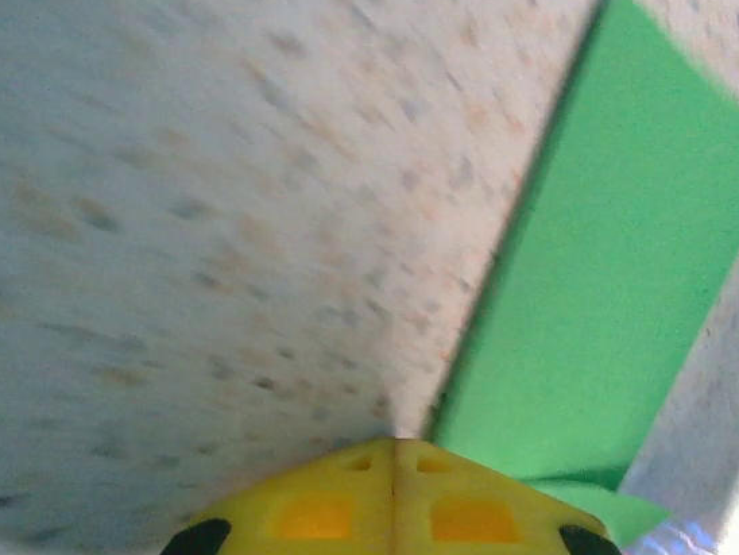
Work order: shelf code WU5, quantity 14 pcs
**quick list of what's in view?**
Green strip, pale speckled surface, yellow gripper jaws

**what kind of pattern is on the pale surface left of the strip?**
Brown and grey speckles

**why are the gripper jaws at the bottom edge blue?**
They aren't, they're yellow

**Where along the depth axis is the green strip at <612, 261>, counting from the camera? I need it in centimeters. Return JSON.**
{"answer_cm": 11.5}

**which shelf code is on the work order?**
WU5

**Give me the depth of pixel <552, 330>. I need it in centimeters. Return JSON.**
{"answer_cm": 11.0}

